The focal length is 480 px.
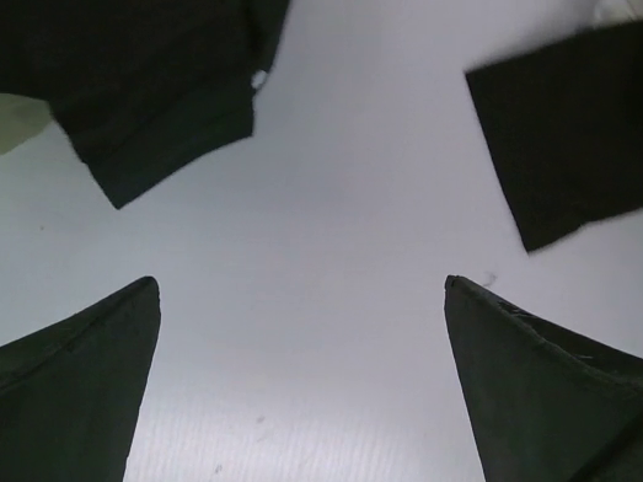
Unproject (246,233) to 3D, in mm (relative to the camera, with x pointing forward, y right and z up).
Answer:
(257, -40, 4)

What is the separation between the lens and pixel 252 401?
257mm

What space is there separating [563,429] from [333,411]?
7.96 inches

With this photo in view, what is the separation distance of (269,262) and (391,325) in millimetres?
82

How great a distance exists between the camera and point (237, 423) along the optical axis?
0.834 ft

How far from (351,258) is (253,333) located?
0.226ft

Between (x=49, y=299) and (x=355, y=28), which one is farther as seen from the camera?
(x=355, y=28)

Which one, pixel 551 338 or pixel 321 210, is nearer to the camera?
pixel 551 338

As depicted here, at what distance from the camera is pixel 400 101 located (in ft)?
0.942

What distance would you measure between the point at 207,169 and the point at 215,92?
0.079 meters

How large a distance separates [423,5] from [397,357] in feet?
0.705

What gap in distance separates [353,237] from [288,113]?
0.259ft

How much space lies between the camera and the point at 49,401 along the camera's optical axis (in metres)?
0.085

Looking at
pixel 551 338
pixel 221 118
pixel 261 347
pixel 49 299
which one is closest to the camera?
pixel 551 338

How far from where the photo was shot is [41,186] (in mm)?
225

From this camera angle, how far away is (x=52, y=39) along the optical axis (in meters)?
0.101

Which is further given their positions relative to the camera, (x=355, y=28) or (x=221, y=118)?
(x=355, y=28)

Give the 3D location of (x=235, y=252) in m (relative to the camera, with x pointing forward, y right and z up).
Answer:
(0.255, -0.046, -0.006)

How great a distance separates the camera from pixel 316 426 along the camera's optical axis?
268 mm

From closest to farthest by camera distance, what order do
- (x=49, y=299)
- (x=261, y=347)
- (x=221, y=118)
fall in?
1. (x=221, y=118)
2. (x=49, y=299)
3. (x=261, y=347)

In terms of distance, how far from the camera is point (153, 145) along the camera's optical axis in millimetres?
174

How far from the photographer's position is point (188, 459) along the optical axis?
0.246 meters

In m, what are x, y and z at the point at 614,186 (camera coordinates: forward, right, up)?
(0.329, 0.200, 0.037)
